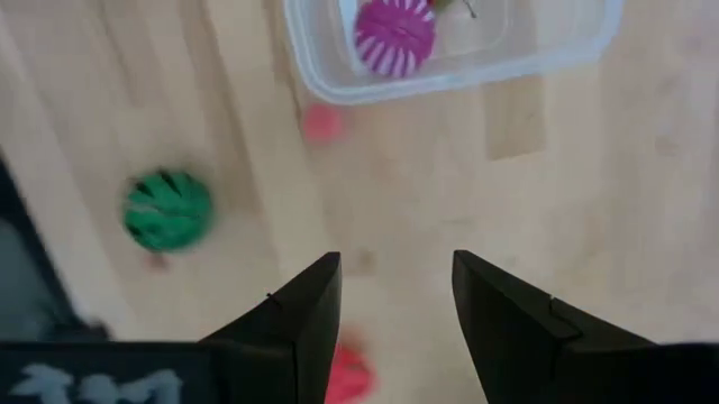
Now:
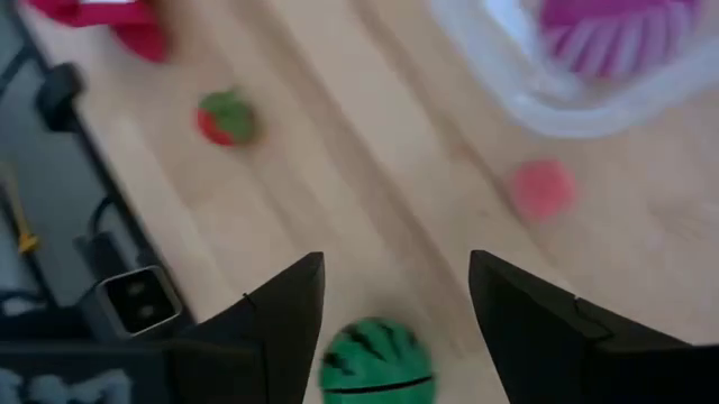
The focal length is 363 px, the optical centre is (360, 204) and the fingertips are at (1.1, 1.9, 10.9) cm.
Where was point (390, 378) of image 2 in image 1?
[179, 205]
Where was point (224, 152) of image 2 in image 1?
out of view
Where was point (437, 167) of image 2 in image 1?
[264, 81]
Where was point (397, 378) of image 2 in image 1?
[186, 207]
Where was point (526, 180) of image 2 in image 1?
[314, 115]
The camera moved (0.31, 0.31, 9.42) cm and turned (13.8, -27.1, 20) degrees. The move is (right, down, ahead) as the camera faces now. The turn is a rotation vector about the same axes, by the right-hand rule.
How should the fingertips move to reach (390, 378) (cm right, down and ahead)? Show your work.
In image 1: (179, 205)
Lens distortion: small
With the camera's turn undone = (179, 205) rotated by (-13.8, 27.1, -20) degrees = (383, 319)
Disparity in y = 319 - 378 = -59 px
Pixels from centre = 319 - 204 = 115 px
Depth = (focal length * move down - pixels from centre * move ahead) / disparity = (363 * 0.31 - 115 * 9.42) / (-59) = (112.53 - 1083.3) / (-59) = -970.77 / (-59) = 16.5 cm
Right of the camera = (x - centre x) * depth / focal length = (390 - 360) * 16.5 / 363 = 1.4 cm
Down from the camera = (y - centre y) * depth / focal length = (378 - 204) * 16.5 / 363 = 7.9 cm
Offset = (right, down, depth) - fingertips = (1.4, 7.9, 16.5) - (1.1, 1.9, 10.9) = (0.3, 6.0, 5.6) cm
Between the fingers? no
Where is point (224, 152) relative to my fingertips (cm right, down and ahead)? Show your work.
In image 1: out of view, so can't triangulate
Depth ~ 25.1 cm
Right of the camera = (x - centre x) * depth / focal length = (224 - 360) * 25.1 / 363 = -9.4 cm
Down from the camera = (y - centre y) * depth / focal length = (152 - 204) * 25.1 / 363 = -3.6 cm
Offset = (right, down, depth) - fingertips = (-9.4, -3.6, 25.1) - (1.1, 1.9, 10.9) = (-10.5, -5.5, 14.2) cm
Between the fingers? no
